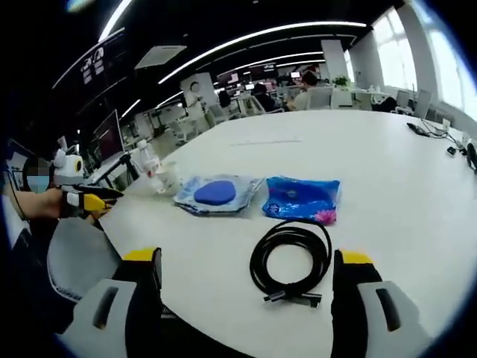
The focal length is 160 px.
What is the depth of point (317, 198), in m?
0.250
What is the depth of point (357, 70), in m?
3.238
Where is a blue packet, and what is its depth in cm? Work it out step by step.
Pixel: (302, 199)
Opposite edges: (298, 219), (303, 179)
Span in the image = sqrt((303 - 298)**2 + (219 - 179)**2) = 40 px
Real span ~ 6.8 cm
Distance from the camera = focal length * real span / span in the image = 160 * 6.8 / 40 = 27.2 cm
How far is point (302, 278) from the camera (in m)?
0.161
